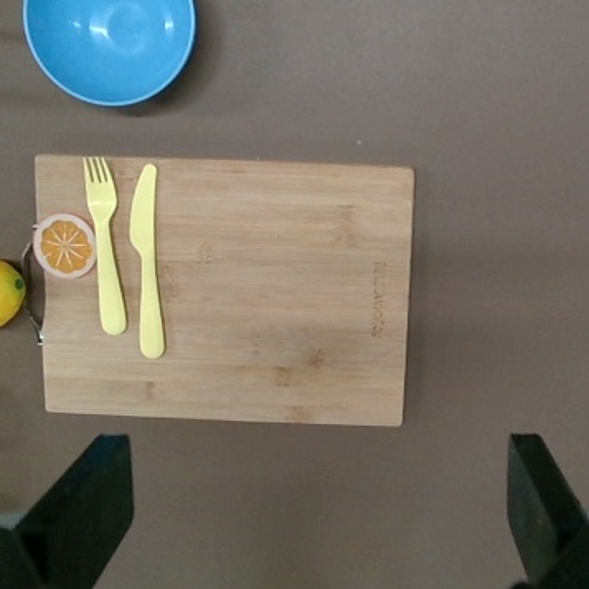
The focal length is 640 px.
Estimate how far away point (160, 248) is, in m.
0.561
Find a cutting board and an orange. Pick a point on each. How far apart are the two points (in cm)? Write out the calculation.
Cutting board: pixel (284, 258), depth: about 56.1 cm
Orange: pixel (65, 241), depth: about 55.4 cm
Gap in the image plane: about 19.1 cm
Depth gap = 56.1 - 55.4 = 0.7 cm
Total distance = sqrt(gap in the image plane^2 + depth gap^2) = sqrt(19.1^2 + 0.7^2) = 19.1 cm
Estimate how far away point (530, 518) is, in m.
0.128
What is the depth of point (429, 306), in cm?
57.9
